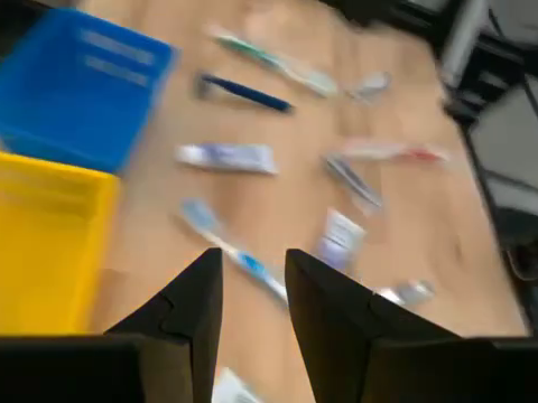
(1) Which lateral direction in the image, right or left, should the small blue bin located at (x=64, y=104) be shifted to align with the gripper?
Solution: right
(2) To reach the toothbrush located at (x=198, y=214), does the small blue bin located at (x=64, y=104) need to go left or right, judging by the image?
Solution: right
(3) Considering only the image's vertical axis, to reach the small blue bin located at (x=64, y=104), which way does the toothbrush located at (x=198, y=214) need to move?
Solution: up
